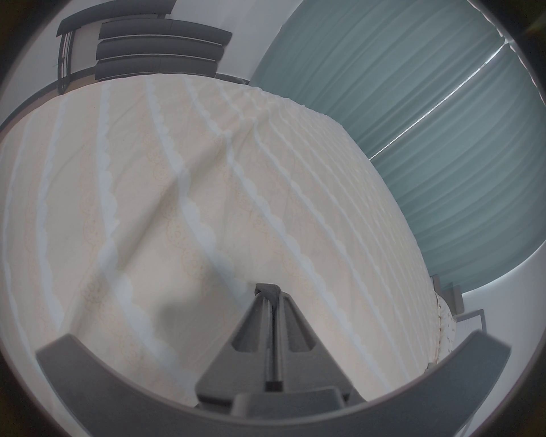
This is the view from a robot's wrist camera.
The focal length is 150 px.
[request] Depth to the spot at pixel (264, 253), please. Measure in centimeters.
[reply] Somewhere near 14.1 centimeters.
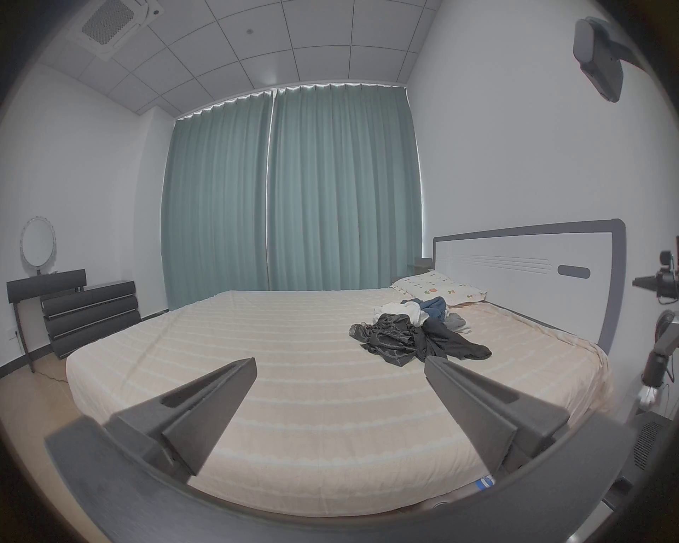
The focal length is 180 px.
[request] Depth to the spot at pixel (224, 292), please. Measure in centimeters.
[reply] Somewhere near 154.1 centimeters.
